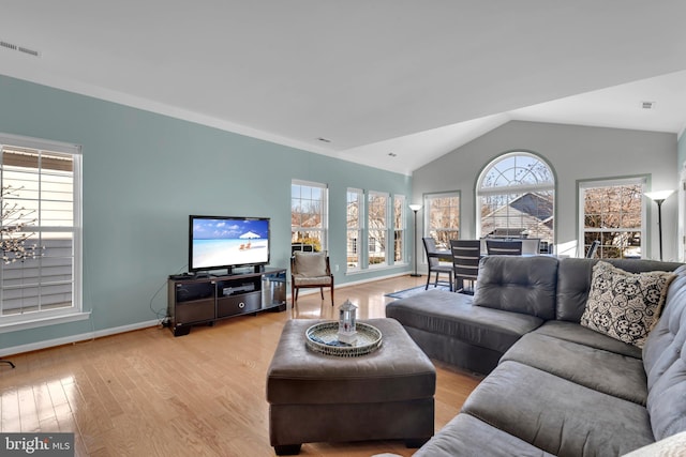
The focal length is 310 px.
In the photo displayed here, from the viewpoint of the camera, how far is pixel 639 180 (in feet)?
16.2

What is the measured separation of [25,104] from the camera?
2805mm

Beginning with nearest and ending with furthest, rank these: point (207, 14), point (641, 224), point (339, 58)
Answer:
point (207, 14), point (339, 58), point (641, 224)

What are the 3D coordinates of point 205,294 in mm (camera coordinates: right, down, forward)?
(-1582, 764, 3543)

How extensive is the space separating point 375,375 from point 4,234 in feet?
11.3

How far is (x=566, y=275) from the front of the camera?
2.42 metres

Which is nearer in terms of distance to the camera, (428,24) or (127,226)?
(428,24)

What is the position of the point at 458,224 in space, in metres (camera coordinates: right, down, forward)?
(2.61, -0.10, 6.98)

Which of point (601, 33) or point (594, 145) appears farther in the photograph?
point (594, 145)

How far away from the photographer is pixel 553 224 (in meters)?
5.80

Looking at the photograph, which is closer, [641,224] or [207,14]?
[207,14]

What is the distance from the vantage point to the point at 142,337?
3242mm

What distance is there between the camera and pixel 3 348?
8.91 feet

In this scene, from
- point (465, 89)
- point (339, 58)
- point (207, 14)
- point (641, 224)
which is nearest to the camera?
point (207, 14)

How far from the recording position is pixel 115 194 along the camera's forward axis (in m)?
3.29

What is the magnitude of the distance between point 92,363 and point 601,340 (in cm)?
382

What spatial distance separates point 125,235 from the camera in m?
3.37

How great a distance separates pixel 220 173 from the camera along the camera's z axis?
413 cm

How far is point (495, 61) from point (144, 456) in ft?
11.7

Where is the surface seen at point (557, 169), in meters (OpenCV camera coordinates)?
(3.96, -1.09, 5.69)

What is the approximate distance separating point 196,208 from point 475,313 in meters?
3.38

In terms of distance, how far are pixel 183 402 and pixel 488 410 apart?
1874 mm

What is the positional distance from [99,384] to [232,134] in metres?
3.16
